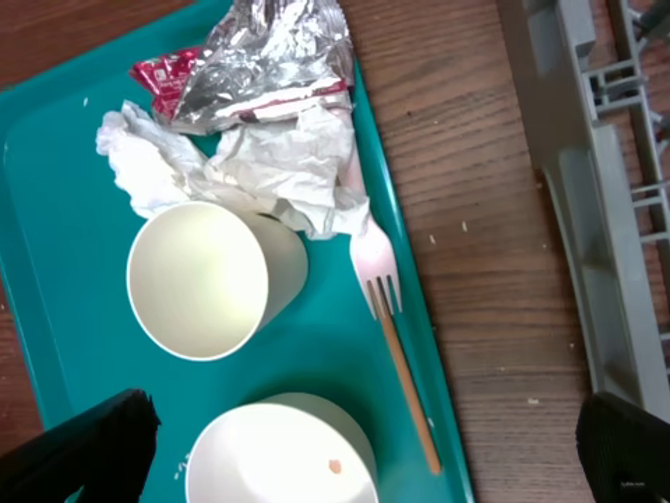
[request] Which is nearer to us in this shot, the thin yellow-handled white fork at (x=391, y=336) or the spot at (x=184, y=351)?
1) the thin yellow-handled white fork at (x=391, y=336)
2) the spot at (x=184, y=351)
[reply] 2) the spot at (x=184, y=351)
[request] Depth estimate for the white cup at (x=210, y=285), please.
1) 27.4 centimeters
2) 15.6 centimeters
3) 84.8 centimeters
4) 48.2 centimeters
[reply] 1) 27.4 centimeters
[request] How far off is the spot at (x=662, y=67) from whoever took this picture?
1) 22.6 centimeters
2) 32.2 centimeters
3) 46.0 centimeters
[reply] 1) 22.6 centimeters
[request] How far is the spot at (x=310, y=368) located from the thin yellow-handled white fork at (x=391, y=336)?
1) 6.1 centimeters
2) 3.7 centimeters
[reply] 1) 6.1 centimeters
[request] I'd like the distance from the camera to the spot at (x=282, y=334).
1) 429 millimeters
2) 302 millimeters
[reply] 2) 302 millimeters
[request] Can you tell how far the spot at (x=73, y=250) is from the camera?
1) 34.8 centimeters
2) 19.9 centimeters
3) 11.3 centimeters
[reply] 1) 34.8 centimeters
